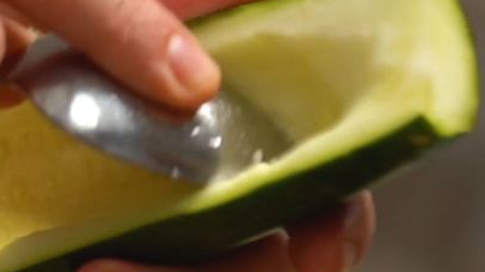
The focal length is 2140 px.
Distance of the zucchini @ (75,195) from the lens? (Unit: m)

Somewhere near 0.466 m.

How far is the spot at pixel (169,226) from where the picture was taken? (Unit: m)

Maybe 0.436 m.

Depth to the shiny silver spoon @ (145,120), please. (Unit: m)

It's about 0.415 m away.

How distant is the shiny silver spoon @ (145,120) from the zucchini @ (75,195)? (Unit: m)

Around 0.055 m, point to point.

What's the z-distance of the spot at pixel (402,92) from the camera? (Unit: m)

The depth is 0.414 m.

What depth would a depth sensor at the camera report for the spot at pixel (152,244)? (Unit: m)

About 0.447 m from the camera.

I'd like the distance from the camera to the spot at pixel (194,123). (Unit: m)

About 0.423 m from the camera.

